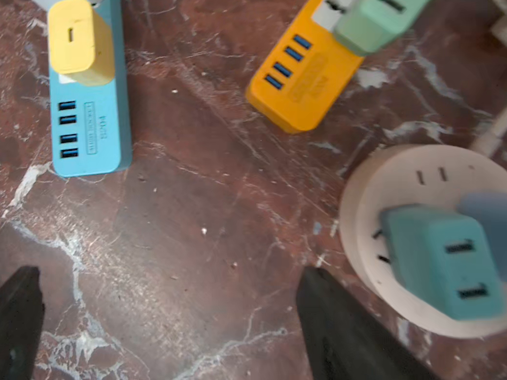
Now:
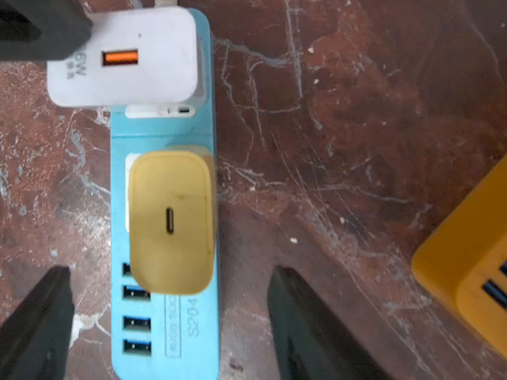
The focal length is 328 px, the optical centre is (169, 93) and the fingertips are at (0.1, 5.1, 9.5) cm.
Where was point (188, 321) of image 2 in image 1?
[100, 130]
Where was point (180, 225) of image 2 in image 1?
[76, 36]
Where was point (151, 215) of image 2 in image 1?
[60, 33]
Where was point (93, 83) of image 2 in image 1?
out of view
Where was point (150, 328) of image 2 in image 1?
[77, 139]
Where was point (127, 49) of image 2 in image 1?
out of view
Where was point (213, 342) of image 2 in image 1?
[116, 140]
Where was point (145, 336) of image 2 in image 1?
[74, 145]
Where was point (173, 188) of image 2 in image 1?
[72, 16]
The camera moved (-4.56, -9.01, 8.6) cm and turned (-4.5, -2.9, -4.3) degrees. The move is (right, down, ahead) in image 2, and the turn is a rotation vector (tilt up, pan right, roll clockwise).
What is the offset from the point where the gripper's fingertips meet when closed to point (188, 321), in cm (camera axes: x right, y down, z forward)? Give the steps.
Match in image 1: (100, 130)
Lens distortion: small
Without the rotation = (100, 130) rotated by (4.5, 2.9, 4.3) degrees = (116, 99)
Parallax in y = 99 − 321 = -222 px
Pixels from centre = 99 − 93 = 6 px
Depth = (focal length × move down − pixels from centre × move ahead) ÷ parallax = (328 × (-9.01) − 6 × 8.6) ÷ (-222) = (-2955.28 − 51.6) ÷ (-222) = -3006.88 ÷ (-222) = 13.5 cm
Right of the camera ≈ 0.8 cm
Down from the camera ≈ 8.7 cm
Offset = (right, down, depth) − fingertips = (0.8, 8.7, 13.5) − (0.1, 5.1, 9.5) = (0.7, 3.6, 4.0) cm
Is that point where the fingertips would close? no
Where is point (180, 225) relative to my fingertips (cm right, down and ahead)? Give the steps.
Match in image 1: (76, 36)
Lens distortion: small
Without the rotation = (76, 36) rotated by (4.5, 2.9, 4.3) degrees = (98, 4)
Parallax in y = 4 − 225 = -221 px
Pixels from centre = 4 − 93 = -89 px
Depth = (focal length × move down − pixels from centre × move ahead) ÷ parallax = (328 × (-9.01) − (-89) × 8.6) ÷ (-221) = (-2955.28 − (-765.4)) ÷ (-221) = -2189.88 ÷ (-221) = 9.9 cm
Right of the camera ≈ 0.3 cm
Down from the camera ≈ 3.7 cm
Offset = (right, down, depth) − fingertips = (0.3, 3.7, 9.9) − (0.1, 5.1, 9.5) = (0.2, -1.4, 0.4) cm
Is that point where the fingertips would close? maybe
